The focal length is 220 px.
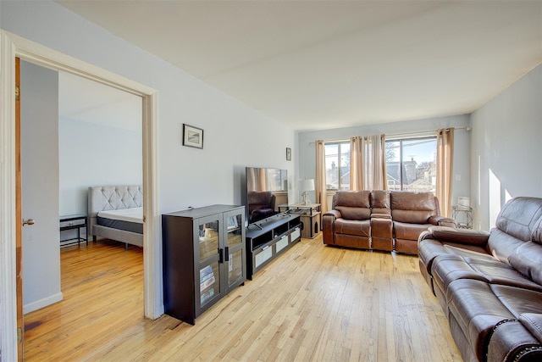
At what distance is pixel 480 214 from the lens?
3.67m

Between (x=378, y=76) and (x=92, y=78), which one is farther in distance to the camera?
(x=378, y=76)

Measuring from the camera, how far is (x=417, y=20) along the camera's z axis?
5.24ft

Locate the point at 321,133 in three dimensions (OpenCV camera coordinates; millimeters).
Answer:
(1206, -1135, 5332)

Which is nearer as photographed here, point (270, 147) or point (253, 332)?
point (253, 332)

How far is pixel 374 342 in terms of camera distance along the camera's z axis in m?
1.64

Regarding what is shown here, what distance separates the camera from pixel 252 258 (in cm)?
266

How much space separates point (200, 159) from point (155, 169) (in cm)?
60

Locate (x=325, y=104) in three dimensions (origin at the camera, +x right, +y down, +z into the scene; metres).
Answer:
(0.85, -1.19, 3.48)

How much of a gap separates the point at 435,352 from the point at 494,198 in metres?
2.77

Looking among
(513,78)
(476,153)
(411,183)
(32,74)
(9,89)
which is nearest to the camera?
(9,89)

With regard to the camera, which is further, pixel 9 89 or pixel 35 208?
pixel 35 208

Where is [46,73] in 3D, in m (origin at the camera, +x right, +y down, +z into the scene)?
(-2.20, -1.05, 2.18)

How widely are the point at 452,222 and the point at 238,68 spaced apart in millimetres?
3562

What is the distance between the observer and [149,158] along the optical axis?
1.96 meters

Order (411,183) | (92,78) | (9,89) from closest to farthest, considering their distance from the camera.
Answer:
(9,89)
(92,78)
(411,183)

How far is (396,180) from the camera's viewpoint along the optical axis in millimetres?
4734

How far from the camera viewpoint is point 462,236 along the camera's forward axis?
2416 mm

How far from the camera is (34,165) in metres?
2.12

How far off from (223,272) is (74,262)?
260 cm

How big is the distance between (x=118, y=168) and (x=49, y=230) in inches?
118

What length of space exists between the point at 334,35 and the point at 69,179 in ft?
16.3

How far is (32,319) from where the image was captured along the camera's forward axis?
1934 millimetres
